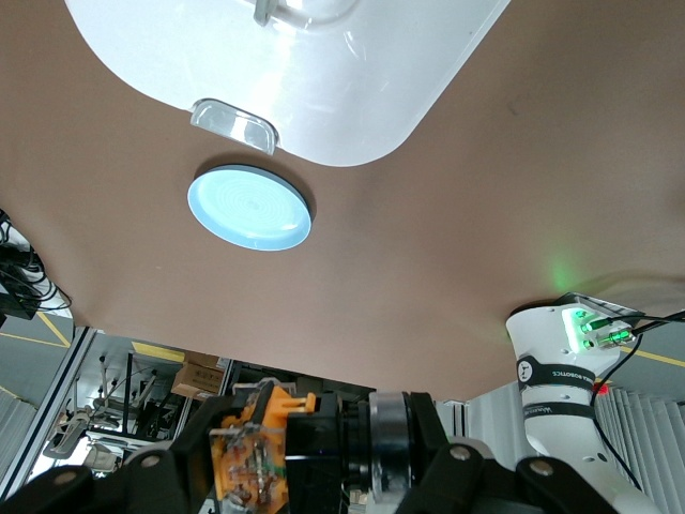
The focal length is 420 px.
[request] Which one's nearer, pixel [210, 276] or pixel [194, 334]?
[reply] It's pixel [210, 276].
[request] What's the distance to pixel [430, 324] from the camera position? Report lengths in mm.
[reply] Its depth is about 898 millimeters.
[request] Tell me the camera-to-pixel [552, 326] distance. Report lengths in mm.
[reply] Somewhere near 724 millimeters.
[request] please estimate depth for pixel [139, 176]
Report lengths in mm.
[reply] About 608 millimeters.
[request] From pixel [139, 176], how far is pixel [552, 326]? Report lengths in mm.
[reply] 719 millimeters or so.
